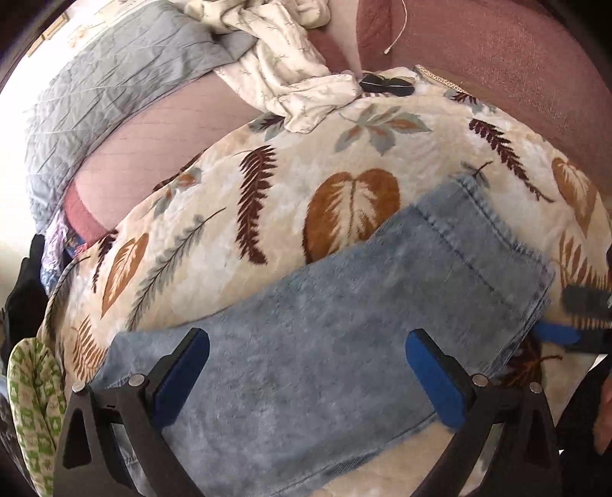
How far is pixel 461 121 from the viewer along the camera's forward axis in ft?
0.907

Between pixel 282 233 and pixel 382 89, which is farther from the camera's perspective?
pixel 382 89

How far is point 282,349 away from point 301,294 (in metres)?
0.050

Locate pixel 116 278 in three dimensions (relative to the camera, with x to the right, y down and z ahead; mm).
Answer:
(-337, 26, 320)

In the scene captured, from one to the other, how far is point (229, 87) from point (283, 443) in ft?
1.844

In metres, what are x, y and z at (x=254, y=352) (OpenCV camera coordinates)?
(-0.044, 0.077, 0.190)

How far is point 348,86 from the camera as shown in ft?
1.131

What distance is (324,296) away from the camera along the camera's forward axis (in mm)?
197

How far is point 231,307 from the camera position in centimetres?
21.3

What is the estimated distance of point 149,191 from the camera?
1.333 feet

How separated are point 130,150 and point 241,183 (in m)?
0.290

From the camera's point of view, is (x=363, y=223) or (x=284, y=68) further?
(x=284, y=68)

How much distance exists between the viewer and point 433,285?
177 mm

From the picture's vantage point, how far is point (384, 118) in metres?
0.321

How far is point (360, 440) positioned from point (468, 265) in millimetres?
169

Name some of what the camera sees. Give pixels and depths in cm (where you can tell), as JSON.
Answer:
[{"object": "grey quilt", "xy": [107, 88]}, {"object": "green patterned cloth", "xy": [30, 401]}, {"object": "crumpled cream floral cloth", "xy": [283, 69], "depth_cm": 35.4}, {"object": "leg hems", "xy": [497, 244], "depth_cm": 16.1}, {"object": "cream leaf-print blanket", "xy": [344, 161], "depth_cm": 29.4}]

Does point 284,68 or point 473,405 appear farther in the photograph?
point 284,68

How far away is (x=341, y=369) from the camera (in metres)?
0.160
